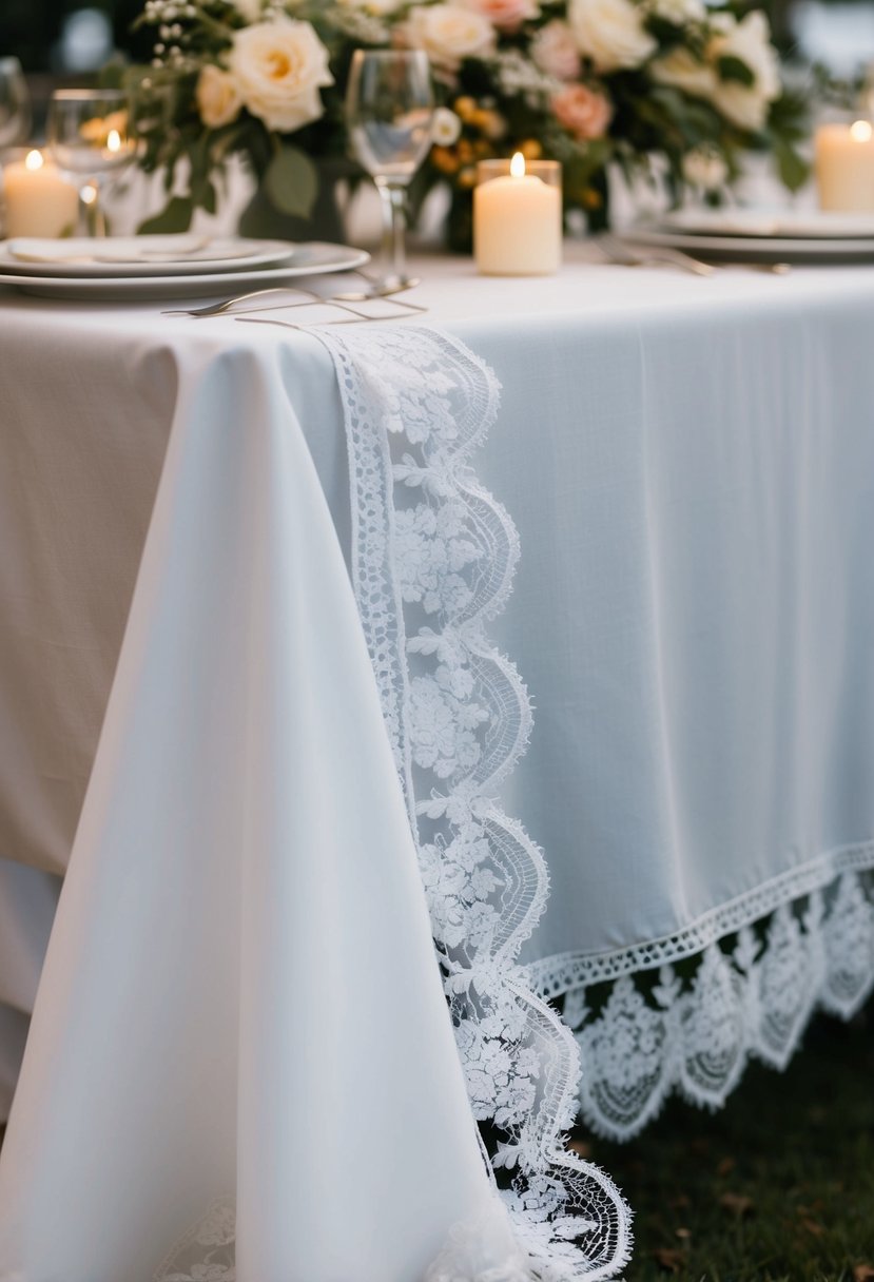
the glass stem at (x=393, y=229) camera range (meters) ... 1.748
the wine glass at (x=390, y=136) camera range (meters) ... 1.712
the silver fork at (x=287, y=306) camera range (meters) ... 1.548
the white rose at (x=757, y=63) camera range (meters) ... 2.019
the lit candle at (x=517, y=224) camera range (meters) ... 1.801
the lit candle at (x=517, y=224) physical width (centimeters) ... 7.1
